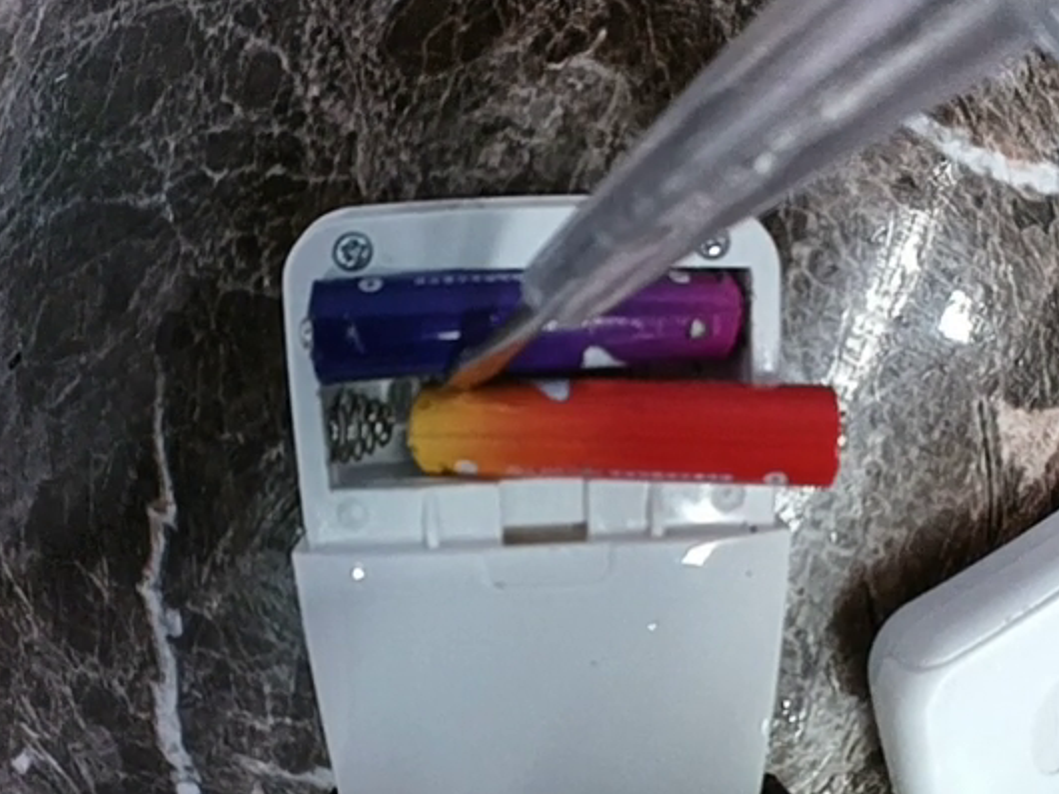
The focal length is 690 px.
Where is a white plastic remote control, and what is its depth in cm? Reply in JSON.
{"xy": [538, 675], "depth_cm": 7.2}
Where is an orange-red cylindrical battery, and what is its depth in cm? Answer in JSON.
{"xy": [658, 433], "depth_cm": 6.5}
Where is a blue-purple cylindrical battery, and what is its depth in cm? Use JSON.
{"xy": [400, 317], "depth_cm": 6.2}
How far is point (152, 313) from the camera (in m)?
0.081
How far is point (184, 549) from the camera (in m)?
0.088
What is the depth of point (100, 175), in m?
0.077
